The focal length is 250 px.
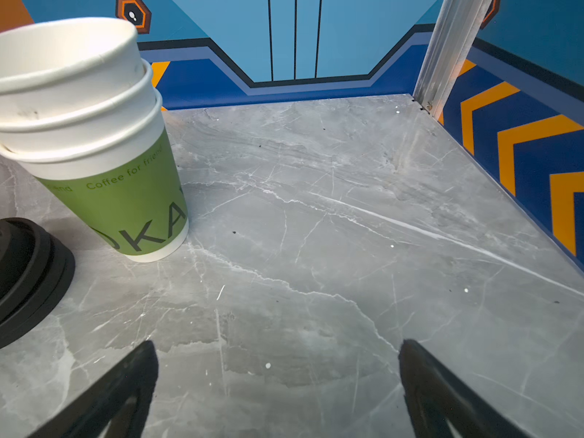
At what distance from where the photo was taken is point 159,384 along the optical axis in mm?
150

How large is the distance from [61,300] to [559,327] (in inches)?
13.98

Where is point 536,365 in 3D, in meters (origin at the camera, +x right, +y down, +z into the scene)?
(0.150, 0.084, 0.164)

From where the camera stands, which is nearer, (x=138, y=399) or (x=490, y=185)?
(x=138, y=399)

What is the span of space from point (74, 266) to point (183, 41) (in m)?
0.32

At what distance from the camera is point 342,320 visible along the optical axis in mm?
177

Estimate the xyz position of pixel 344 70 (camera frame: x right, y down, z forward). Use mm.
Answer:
(86, -232, 408)

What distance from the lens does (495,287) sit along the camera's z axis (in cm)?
19.5

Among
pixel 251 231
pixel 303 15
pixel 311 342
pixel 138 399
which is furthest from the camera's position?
pixel 303 15

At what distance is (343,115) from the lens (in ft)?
1.18

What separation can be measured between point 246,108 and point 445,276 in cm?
32.9

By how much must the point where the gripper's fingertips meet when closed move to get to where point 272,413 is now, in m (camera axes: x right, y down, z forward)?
(-0.004, 0.057, 0.048)

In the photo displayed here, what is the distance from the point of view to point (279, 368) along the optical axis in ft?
0.52

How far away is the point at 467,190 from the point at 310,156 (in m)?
0.17

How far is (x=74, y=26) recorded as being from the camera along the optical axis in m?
0.13

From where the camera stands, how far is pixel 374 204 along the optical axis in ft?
0.81

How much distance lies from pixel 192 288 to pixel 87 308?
0.08 meters

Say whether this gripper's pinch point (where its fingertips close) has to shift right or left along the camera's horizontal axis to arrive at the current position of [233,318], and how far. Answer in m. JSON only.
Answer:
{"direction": "left", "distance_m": 0.036}

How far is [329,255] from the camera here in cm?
21.0

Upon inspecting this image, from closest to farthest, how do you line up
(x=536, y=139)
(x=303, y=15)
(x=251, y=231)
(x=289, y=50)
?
1. (x=251, y=231)
2. (x=536, y=139)
3. (x=303, y=15)
4. (x=289, y=50)

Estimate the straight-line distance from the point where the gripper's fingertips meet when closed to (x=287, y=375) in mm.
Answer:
74

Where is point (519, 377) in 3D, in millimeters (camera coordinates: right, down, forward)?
(136, 89, 159)

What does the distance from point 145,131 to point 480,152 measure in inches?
16.62

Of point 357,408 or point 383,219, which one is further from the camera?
point 383,219

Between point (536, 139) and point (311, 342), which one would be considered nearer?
point (311, 342)

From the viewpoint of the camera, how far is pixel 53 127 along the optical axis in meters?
0.10

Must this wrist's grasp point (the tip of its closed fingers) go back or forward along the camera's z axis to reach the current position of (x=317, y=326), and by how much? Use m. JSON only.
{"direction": "forward", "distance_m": 0.079}
